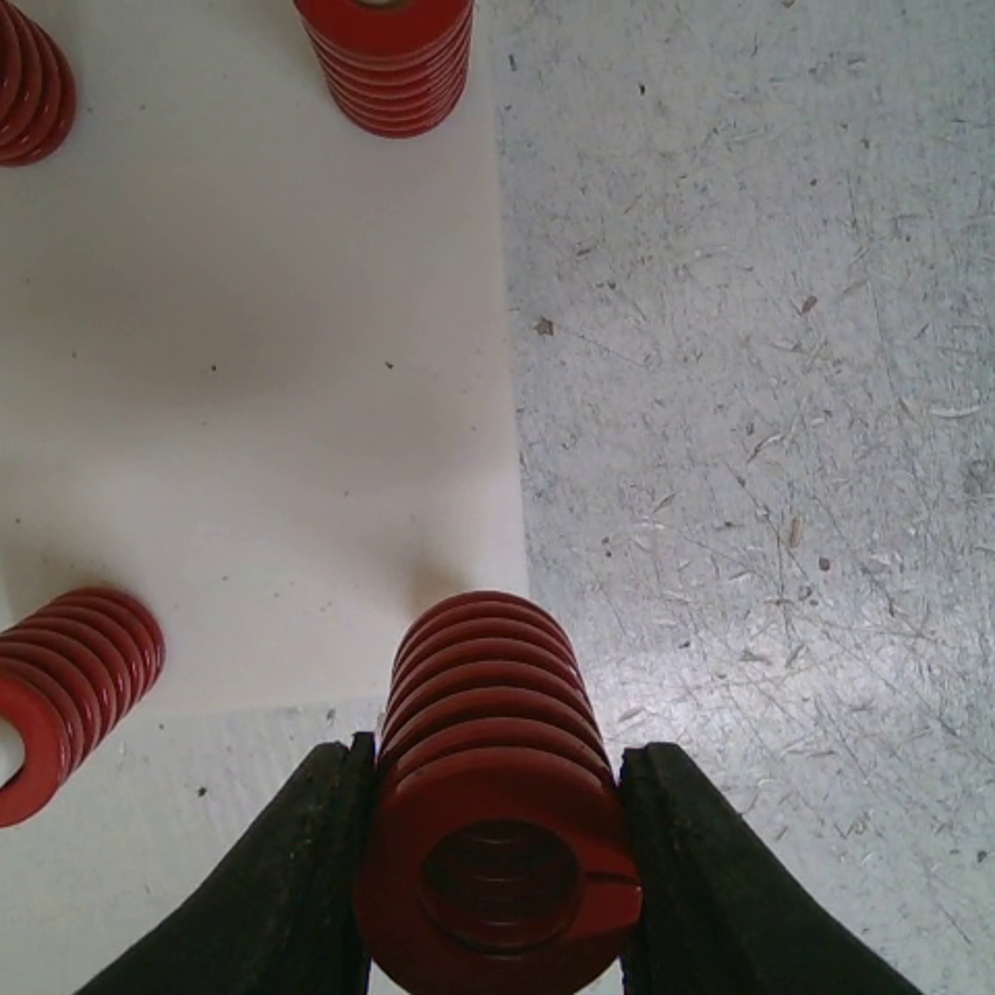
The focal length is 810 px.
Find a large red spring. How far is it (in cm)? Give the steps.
Pixel: (496, 886)
Opposite edges: (380, 793), (616, 793)
Span in pixels = 616 − 380 = 236 px
True span ≈ 2.5 cm
Depth = focal length × true span / span in pixels = 810 × 2.5 / 236 = 8.6 cm
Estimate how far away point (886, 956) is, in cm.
23.2
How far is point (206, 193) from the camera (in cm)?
17.0
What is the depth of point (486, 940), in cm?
8.7
